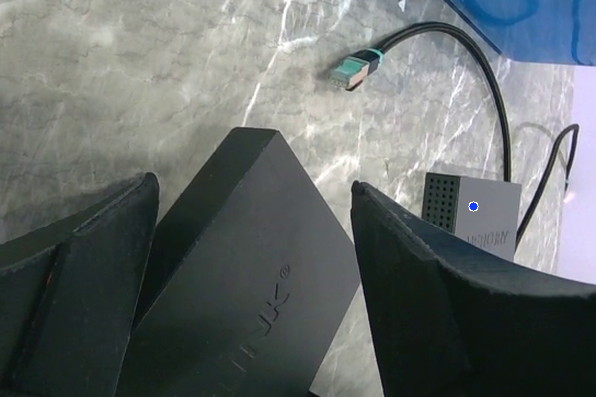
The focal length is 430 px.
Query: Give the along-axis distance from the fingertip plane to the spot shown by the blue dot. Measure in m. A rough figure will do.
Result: 0.08
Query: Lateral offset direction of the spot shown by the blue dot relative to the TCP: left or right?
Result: right
